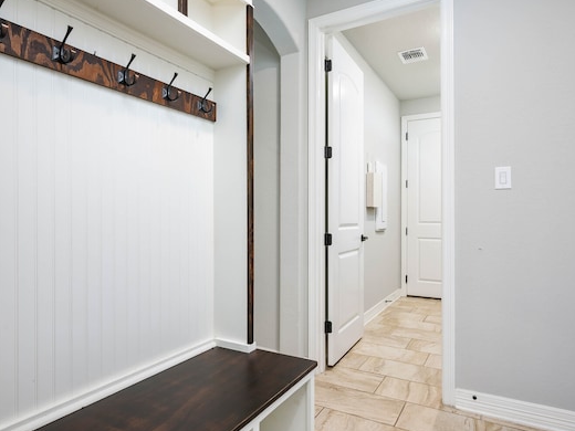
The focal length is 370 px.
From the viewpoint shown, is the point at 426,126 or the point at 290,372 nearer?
the point at 290,372

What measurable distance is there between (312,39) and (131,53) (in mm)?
1524

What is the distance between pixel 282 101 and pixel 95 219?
5.22 ft

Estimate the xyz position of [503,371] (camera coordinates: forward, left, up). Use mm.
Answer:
(1911, -1110, -803)

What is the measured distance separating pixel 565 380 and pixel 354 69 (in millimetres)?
2414

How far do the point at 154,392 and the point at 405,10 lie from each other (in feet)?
7.65

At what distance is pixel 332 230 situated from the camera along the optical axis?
8.30 ft

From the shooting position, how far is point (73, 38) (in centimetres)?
108

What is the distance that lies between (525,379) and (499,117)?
1.33 m

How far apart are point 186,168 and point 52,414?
0.86 meters

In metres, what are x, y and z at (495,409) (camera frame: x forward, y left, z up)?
(1.91, -1.07, -1.00)

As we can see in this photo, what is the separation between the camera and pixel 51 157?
3.38 feet

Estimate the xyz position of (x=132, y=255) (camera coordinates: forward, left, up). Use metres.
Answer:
(1.24, 0.51, -0.13)

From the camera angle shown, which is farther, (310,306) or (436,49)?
(436,49)

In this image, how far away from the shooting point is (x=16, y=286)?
3.13 feet

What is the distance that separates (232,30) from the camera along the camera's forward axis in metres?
1.52

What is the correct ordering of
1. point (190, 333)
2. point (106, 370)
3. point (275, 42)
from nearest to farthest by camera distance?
point (106, 370) < point (190, 333) < point (275, 42)

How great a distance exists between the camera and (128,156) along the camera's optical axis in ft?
4.02

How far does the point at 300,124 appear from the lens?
7.78ft

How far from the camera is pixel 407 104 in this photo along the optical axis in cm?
499

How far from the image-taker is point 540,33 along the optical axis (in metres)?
1.81

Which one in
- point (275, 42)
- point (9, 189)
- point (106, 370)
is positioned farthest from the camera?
point (275, 42)
